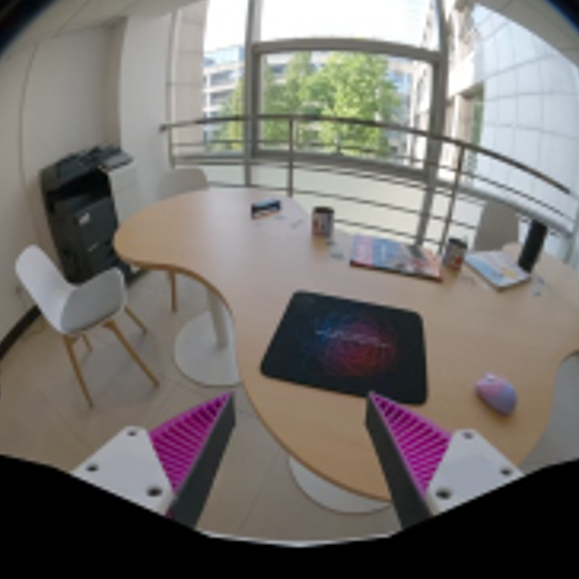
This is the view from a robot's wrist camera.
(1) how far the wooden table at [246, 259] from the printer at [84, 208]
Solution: 142.5 centimeters.
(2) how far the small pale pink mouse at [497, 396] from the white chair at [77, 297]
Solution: 161.3 centimeters.
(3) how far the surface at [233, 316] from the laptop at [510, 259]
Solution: 103.9 centimeters.
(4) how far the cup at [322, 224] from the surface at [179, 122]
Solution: 226.7 centimeters.
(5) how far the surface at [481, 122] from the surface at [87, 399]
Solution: 312.6 centimeters.
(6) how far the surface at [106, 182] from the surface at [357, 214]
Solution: 196.3 centimeters.
